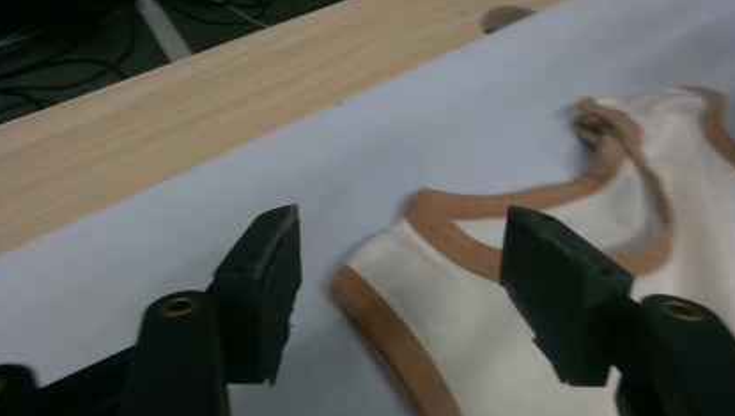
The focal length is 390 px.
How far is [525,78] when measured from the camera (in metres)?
0.201

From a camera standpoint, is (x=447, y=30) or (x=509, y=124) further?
(x=447, y=30)

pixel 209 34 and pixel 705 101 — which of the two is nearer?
pixel 705 101

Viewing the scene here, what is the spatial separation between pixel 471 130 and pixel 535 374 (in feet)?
0.356

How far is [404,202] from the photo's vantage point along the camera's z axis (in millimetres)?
164

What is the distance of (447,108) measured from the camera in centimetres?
19.0

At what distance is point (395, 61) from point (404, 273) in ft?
0.478

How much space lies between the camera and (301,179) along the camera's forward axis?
16.8 centimetres

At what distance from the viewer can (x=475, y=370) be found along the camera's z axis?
13.2 centimetres

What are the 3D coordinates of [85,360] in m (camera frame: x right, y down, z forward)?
(-0.097, 0.052, 0.131)

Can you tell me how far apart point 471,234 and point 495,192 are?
0.079 feet

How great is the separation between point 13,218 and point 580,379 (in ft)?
0.759

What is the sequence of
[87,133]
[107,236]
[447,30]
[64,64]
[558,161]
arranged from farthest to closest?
[64,64]
[447,30]
[87,133]
[558,161]
[107,236]

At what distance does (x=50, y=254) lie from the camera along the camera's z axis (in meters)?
0.150

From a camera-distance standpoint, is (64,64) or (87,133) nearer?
(87,133)

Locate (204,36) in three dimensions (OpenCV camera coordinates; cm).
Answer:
(-52.2, -55.2, 122.9)

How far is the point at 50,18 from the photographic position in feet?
4.029

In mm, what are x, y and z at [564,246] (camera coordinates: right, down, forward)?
(38, 8, 74)

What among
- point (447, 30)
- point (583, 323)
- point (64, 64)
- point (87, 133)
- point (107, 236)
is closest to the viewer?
point (583, 323)

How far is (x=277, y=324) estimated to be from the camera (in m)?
0.080

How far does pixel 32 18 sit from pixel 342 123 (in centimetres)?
158.6

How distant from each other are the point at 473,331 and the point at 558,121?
11.4cm

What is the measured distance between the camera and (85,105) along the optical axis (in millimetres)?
211
